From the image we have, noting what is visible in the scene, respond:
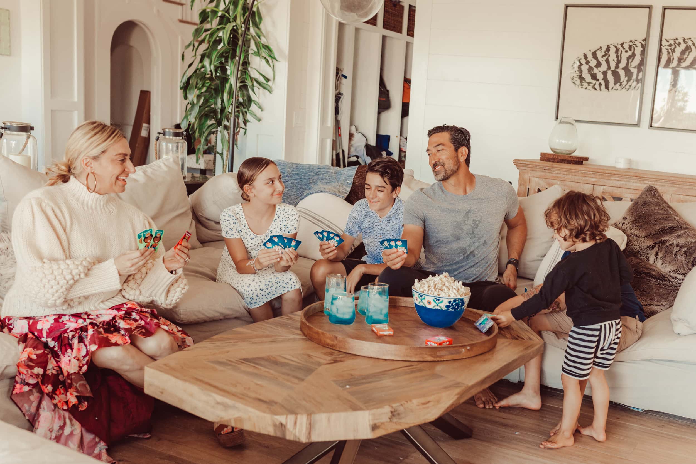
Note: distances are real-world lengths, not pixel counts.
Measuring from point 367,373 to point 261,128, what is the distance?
4390 mm

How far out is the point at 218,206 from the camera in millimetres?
3232

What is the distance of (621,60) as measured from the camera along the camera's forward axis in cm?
454

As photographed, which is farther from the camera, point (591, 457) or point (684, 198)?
point (684, 198)

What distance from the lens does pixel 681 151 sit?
4.45 metres

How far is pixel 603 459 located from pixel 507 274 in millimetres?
921

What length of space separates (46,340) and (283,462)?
829mm

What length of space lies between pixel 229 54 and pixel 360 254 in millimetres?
2522

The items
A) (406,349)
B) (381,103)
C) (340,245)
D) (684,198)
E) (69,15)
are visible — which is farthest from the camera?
(381,103)

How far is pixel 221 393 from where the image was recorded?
136 centimetres

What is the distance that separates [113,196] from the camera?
2213 millimetres

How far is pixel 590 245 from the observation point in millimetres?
2227

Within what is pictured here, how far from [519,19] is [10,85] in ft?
13.0

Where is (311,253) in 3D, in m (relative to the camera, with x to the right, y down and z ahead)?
(-0.19, 0.11, 3.28)

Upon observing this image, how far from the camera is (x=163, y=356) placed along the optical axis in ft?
6.88

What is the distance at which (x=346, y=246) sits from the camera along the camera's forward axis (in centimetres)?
286

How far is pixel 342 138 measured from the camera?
262 inches

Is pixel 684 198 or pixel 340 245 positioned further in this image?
pixel 684 198

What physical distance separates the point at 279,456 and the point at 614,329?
128cm

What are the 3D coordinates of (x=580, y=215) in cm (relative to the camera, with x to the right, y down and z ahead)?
(81, -6, 218)

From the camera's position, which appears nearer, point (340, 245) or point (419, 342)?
point (419, 342)

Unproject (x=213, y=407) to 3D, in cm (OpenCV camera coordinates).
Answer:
(-29, 38, 136)

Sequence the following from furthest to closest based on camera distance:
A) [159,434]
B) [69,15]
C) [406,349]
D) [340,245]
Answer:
[69,15]
[340,245]
[159,434]
[406,349]
